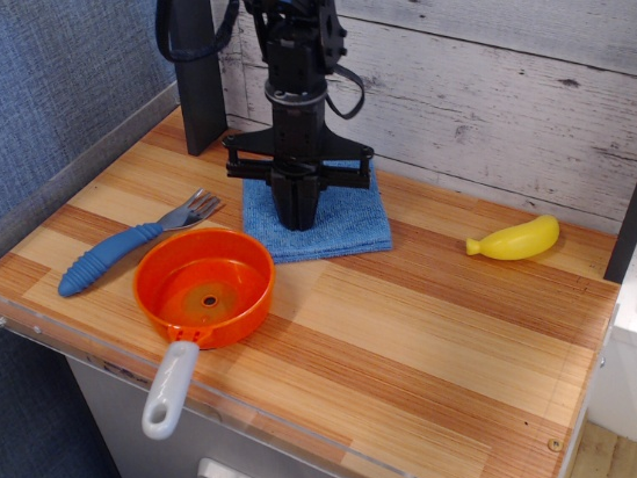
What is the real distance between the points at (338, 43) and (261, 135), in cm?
8.5
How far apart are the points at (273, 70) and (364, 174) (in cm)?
9.7
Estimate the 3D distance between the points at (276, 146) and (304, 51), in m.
0.073
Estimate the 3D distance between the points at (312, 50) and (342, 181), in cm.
10.0
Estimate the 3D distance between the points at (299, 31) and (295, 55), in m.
0.017
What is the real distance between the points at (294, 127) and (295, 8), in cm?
9.3
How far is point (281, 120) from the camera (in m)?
0.456
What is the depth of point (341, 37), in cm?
44.5
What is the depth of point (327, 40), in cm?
41.9
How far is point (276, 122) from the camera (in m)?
0.457
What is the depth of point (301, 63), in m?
0.425
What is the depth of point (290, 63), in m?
0.427
